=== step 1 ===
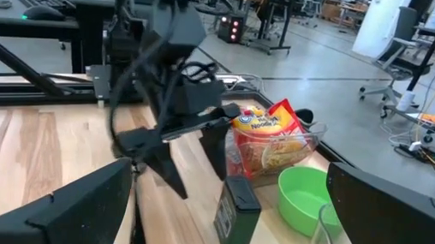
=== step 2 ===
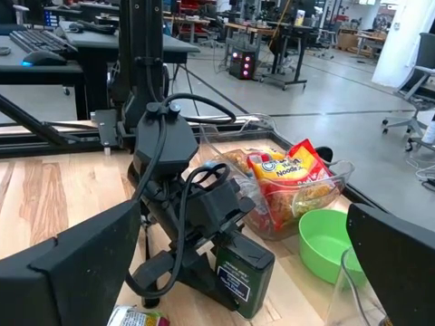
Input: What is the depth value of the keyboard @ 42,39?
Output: 1175 mm
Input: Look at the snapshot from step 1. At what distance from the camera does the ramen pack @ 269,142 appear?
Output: 439 mm
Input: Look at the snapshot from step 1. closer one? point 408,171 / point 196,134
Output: point 196,134
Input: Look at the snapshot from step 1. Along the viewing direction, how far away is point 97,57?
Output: 1079 mm
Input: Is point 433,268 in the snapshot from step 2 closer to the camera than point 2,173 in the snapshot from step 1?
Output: yes
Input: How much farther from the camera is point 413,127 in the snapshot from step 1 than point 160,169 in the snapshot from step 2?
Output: 2725 mm
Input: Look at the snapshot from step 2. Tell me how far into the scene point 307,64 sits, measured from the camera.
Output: 6225 mm
